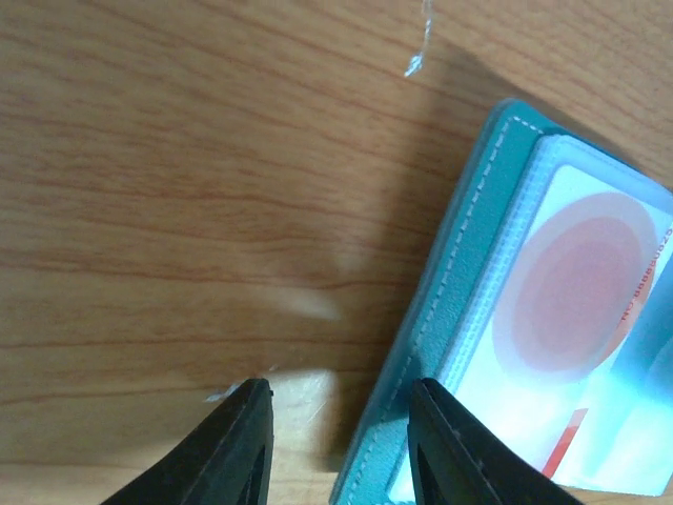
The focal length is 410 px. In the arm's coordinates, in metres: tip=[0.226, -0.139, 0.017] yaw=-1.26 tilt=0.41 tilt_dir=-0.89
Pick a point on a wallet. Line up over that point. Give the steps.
Wallet: pixel (538, 316)
Going straight down, the gripper lands at: (326, 385)
Offset right in the image ≈ 0.050 m
Offset up in the image ≈ 0.018 m
Image right, in the arm's axes = (cos(yaw), sin(yaw)) = (cos(-1.26), sin(-1.26)) = (0.306, -0.952)
Image up, in the arm's axes = (-sin(yaw), cos(yaw)) = (0.952, 0.306)
Move = offset right × image right + offset up × image up = 0.050 × (0.306, -0.952) + 0.018 × (0.952, 0.306) = (0.032, -0.042) m
Target = tip + move = (0.226, -0.139) + (0.032, -0.042) = (0.258, -0.181) m
Length of the move = √(0.032² + (-0.042)²) = 0.053 m
Lined up before moving (within 0.02 m)? 0.053 ≥ 0.02, so no
